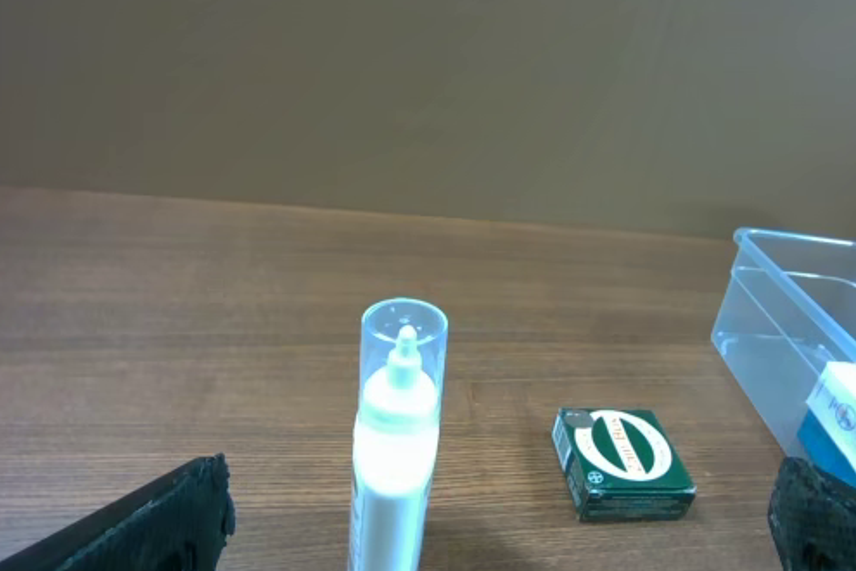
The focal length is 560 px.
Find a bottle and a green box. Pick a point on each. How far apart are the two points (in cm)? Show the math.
Bottle: pixel (386, 455), depth ≈ 18.0 cm
Green box: pixel (628, 478), depth ≈ 30.1 cm
Gap in the image plane ≈ 11.5 cm
Depth gap = 30.1 − 18.0 = 12.1 cm
Straight-line distance = √(gap in the image plane² + depth gap²) = √(11.5² + 12.1²) = 16.7 cm
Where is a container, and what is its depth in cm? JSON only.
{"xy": [839, 277], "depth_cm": 47.6}
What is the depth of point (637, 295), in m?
0.541
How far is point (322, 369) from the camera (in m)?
0.376
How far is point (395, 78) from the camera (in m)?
0.544
